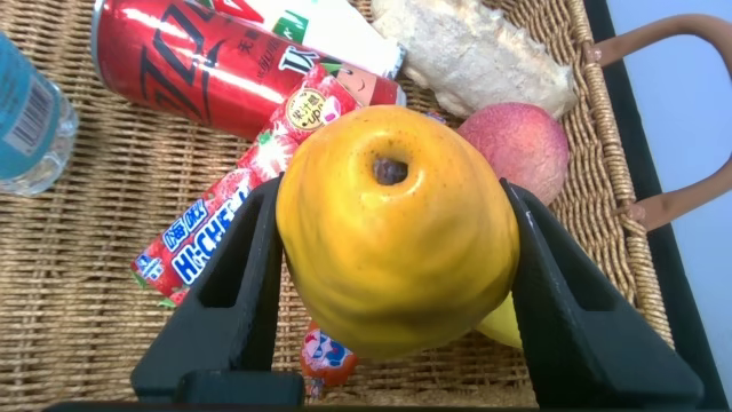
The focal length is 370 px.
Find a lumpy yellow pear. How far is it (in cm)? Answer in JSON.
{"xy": [397, 227], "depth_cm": 7.3}
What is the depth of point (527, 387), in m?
0.216
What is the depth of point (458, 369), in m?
0.212
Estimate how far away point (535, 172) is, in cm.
19.4
